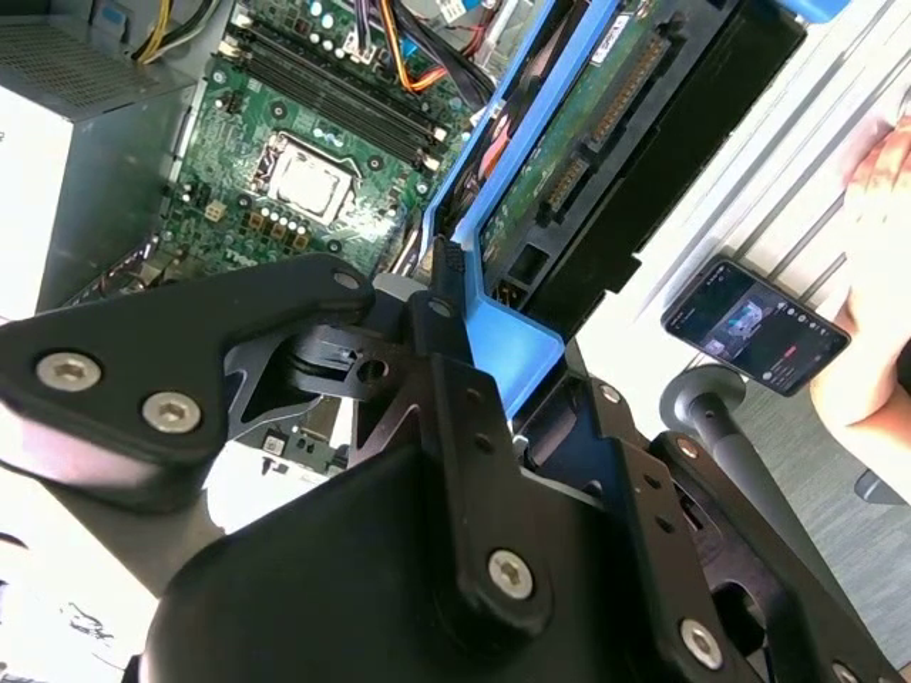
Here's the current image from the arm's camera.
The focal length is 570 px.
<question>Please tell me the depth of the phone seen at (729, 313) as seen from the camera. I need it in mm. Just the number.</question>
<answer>479</answer>
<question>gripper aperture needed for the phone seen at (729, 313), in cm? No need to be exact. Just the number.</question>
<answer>8</answer>
